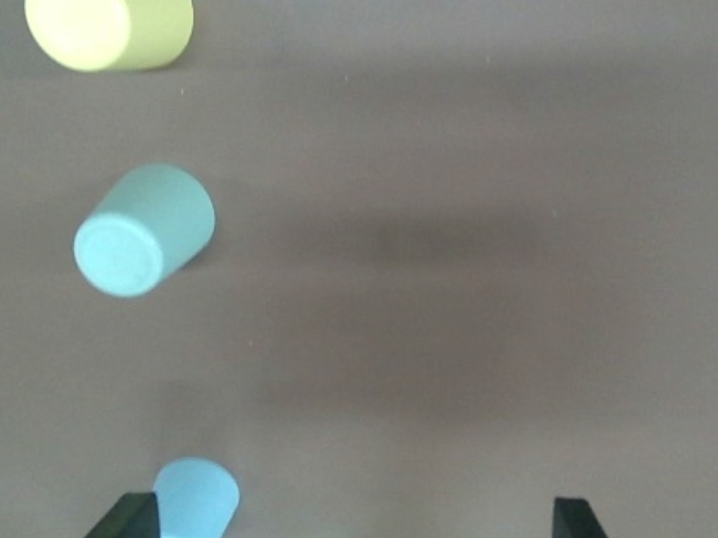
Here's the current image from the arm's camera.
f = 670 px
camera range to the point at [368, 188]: 47.9 cm
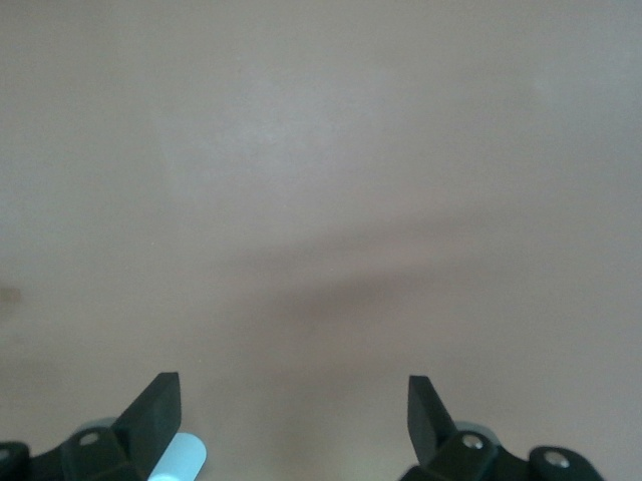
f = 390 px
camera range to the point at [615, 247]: 60.0 cm
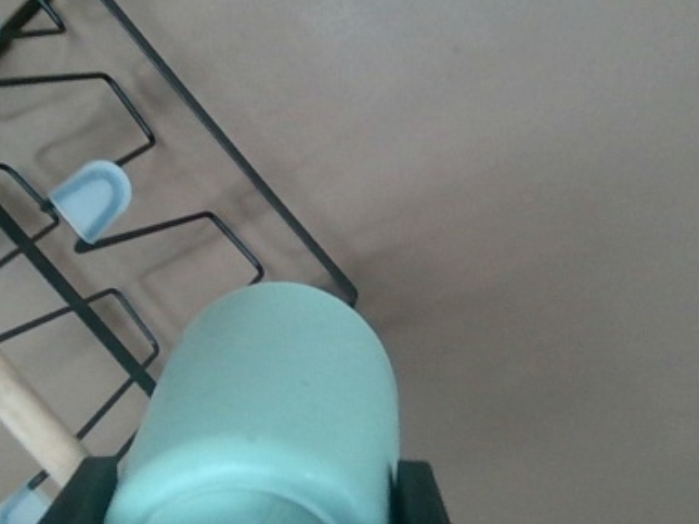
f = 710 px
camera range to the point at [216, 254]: 38.9 cm
